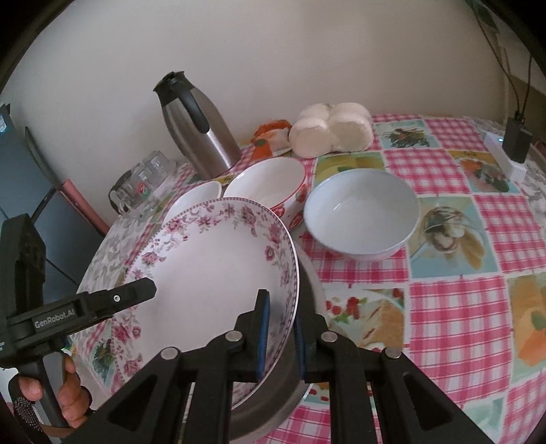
Estimate the distance between the camera and the spot at (x=292, y=141). Measure in millimetres. 355
Estimate depth: the spot at (x=168, y=252). Measure in millimetres. 193
how much further is the spot at (x=352, y=90) than the spot at (x=341, y=301) from the cam
Measure in millimetres. 236
Does the spot at (x=404, y=226) sit beyond the 80 millimeters mark from the camera? yes
If you measured straight from the spot at (x=352, y=90) to the spot at (x=168, y=252) with a ruler, what would you get? Measure in millimetres. 522
If you stretched a string from the spot at (x=292, y=141) straight to the spot at (x=239, y=294), how long would it be? Measure in millimetres. 293
